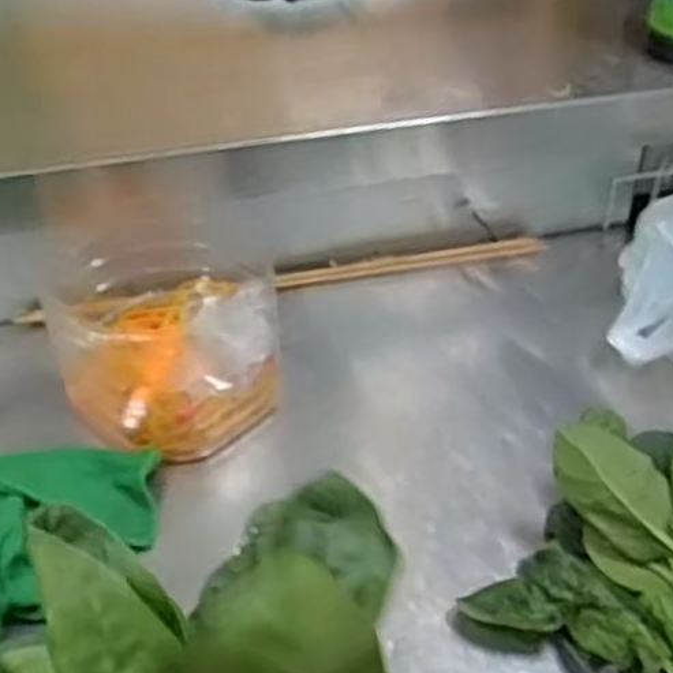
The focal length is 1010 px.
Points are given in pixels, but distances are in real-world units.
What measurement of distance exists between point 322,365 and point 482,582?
0.187 metres

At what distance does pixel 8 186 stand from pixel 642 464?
0.471m

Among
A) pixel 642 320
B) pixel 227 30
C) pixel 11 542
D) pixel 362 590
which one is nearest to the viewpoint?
pixel 362 590

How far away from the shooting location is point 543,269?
81.1 centimetres

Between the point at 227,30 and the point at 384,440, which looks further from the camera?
the point at 227,30

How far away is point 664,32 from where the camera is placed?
2.567 ft

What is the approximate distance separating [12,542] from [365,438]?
22.0cm

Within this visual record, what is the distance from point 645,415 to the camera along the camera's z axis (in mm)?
691

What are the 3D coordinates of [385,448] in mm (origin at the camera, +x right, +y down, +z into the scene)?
(32, 72, 640)

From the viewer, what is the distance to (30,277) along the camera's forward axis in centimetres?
73.7

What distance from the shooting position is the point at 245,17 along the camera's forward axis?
876 millimetres

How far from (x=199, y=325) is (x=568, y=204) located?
0.364 m

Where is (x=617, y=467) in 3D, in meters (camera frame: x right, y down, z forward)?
(0.155, 0.072, 0.543)

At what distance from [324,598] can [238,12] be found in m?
0.788

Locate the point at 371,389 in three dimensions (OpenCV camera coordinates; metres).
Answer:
(0.024, 0.036, 0.669)

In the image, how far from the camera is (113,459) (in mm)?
608

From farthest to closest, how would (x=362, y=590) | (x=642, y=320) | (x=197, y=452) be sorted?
(x=642, y=320) → (x=197, y=452) → (x=362, y=590)

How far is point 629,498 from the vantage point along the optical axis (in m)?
0.530

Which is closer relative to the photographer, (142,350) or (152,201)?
(142,350)

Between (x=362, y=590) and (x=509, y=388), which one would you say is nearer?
(x=362, y=590)

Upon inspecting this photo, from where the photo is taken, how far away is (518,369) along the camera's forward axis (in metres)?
0.709

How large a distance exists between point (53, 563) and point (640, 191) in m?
0.708

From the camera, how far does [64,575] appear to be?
235 millimetres
